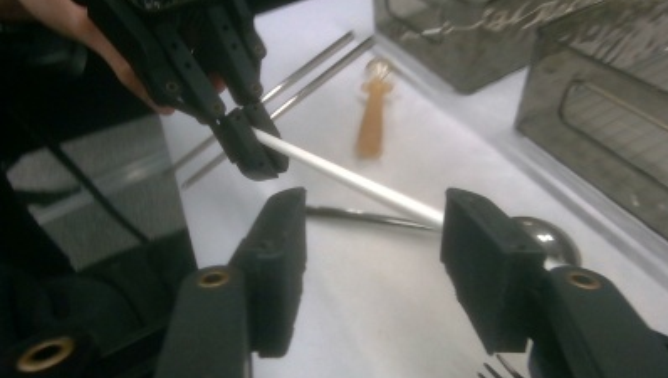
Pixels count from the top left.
Between point <235, 44> and point <274, 116>, the lens is nearest to point <235, 44>.
Point <138, 180> appears at a camera distance of 122 centimetres.
The distance from the camera to point <516, 363> is 17 centimetres.
